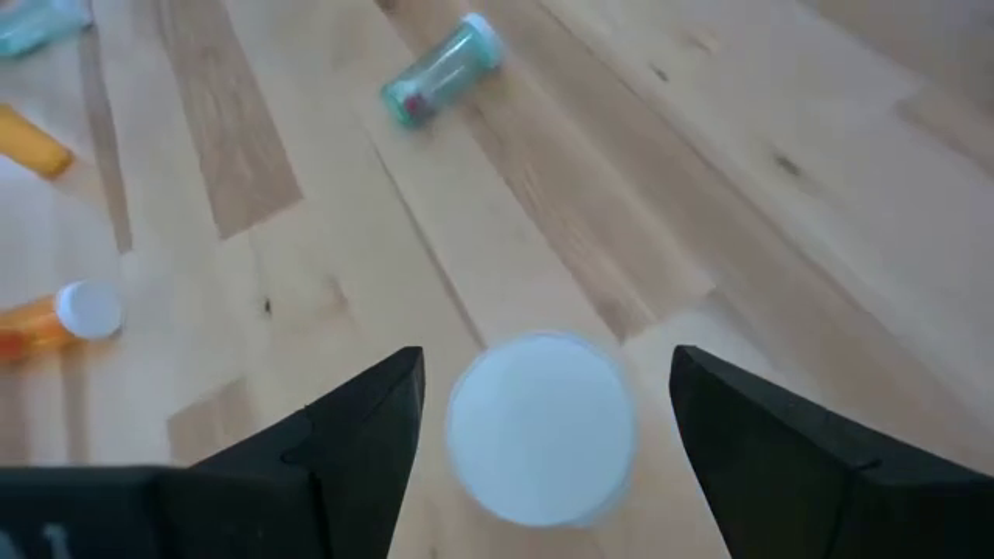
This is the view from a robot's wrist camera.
I want to know how far the big white lid at (541, 427) is from the camera.
Answer:
The big white lid at (541, 427) sits about 0.119m away.
The big white lid at (541, 427) less wide than 0.02m? Reply YES or NO.
Answer:
NO.
